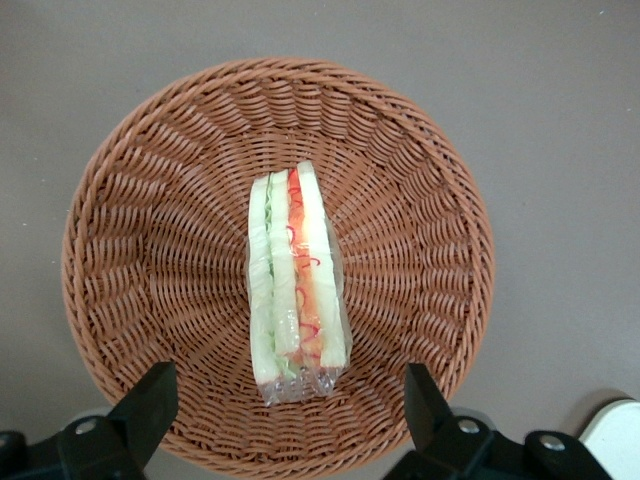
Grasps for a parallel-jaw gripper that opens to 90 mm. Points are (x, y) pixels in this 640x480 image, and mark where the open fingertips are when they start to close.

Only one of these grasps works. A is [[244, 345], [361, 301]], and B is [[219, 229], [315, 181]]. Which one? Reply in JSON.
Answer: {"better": "A", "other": "slips"}

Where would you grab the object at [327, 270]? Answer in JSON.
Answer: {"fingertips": [[232, 320], [362, 285]]}

